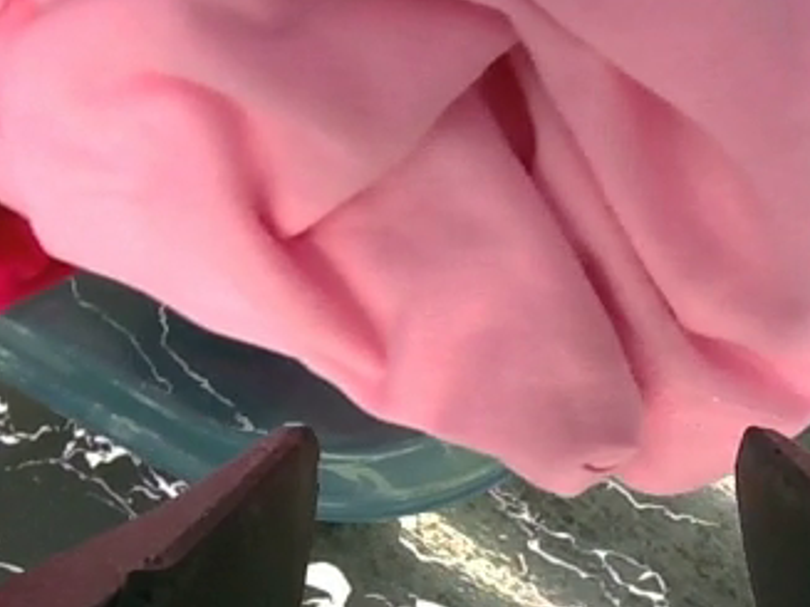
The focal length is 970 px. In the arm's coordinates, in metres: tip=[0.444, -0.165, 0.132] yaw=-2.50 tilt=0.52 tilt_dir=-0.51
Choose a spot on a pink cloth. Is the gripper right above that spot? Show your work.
Pink cloth: at (461, 55)
Where the gripper would land: (552, 391)
Error right in the image ≈ -0.013 m
Error up in the image ≈ 0.057 m
Image right, in the arm's axes = (cos(yaw), sin(yaw)) = (cos(-2.50), sin(-2.50)) = (-0.801, -0.598)
Image up, in the arm's axes = (-sin(yaw), cos(yaw)) = (0.598, -0.801)
Move = error right * image right + error up * image up = -0.013 * (-0.801, -0.598) + 0.057 * (0.598, -0.801) = (0.044, -0.038) m
Goal = tip + move = (0.444, -0.165) + (0.044, -0.038) = (0.488, -0.203) m
Length of the move = sqrt(0.044^2 + (-0.038)^2) = 0.058 m
Lined up (within 0.02 m)? 0.058 >= 0.02, so no
